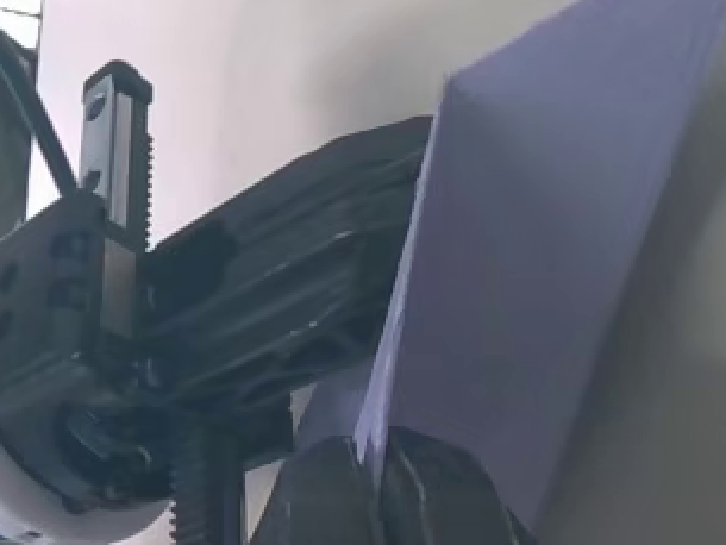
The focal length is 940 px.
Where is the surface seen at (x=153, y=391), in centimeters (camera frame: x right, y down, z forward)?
(-3.5, 2.0, 15.1)

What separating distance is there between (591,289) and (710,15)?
0.110 feet

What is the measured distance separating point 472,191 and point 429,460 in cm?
3.9

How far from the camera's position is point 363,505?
7.4 centimetres

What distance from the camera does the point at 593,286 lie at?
11.8 centimetres

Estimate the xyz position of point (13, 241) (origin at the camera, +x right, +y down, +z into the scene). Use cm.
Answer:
(-6.3, -0.6, 16.4)

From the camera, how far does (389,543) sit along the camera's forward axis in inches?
2.88

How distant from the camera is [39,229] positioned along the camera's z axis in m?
0.162

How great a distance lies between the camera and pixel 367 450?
3.65 inches

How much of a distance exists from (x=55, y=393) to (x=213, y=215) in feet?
0.132

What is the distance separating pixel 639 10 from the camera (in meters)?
0.109

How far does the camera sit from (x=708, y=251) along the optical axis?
122 millimetres

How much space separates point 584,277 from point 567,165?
14mm

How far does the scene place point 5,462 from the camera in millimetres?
159

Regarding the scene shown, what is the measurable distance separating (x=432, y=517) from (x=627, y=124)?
0.059m

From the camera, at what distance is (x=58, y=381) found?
145mm

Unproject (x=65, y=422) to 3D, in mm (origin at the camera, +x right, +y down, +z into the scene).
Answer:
(-51, 26, 154)
